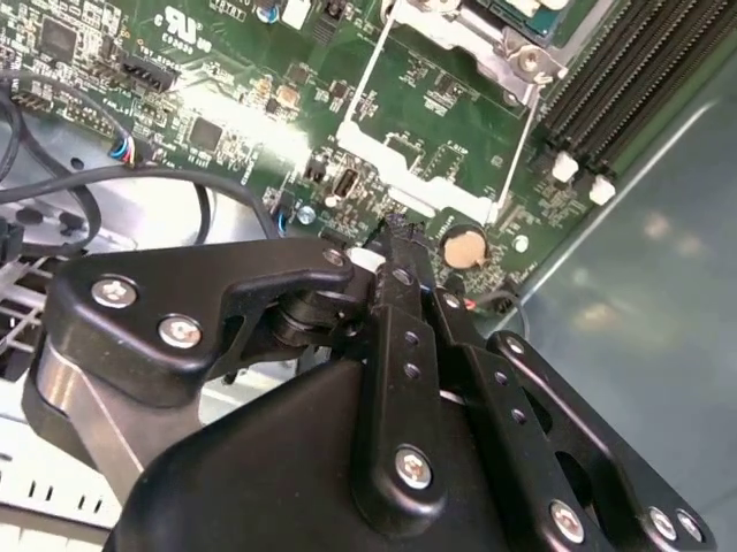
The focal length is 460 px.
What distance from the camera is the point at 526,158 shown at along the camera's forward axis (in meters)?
0.192

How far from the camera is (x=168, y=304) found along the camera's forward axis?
0.074 metres

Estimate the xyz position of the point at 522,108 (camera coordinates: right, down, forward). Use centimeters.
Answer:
(6.2, -6.6, 18.1)

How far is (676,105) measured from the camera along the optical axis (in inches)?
7.06

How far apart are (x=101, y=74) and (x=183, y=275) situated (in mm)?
135

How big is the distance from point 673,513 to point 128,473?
9.3 cm

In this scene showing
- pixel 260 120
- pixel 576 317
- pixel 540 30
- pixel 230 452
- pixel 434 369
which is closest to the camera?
pixel 230 452

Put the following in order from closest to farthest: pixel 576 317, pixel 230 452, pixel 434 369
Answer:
pixel 230 452 → pixel 434 369 → pixel 576 317

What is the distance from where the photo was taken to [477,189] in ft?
0.656

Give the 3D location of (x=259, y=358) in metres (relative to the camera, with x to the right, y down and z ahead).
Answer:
(-0.024, 0.019, 0.103)

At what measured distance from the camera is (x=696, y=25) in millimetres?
163

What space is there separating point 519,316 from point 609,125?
0.094 metres

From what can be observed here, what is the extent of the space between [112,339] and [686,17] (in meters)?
0.207

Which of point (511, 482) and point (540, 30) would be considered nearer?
point (511, 482)

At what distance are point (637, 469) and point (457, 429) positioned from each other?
39 millimetres

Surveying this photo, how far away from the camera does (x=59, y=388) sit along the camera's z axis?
0.070 meters

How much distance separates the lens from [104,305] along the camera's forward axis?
0.067 meters

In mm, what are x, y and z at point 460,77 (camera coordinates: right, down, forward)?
(36, -75, 174)

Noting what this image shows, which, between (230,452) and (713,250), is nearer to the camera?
(230,452)

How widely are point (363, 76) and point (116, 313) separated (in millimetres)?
139

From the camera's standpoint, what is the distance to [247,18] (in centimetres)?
16.2

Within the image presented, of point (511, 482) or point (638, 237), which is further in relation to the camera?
point (638, 237)

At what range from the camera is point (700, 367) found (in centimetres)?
24.1
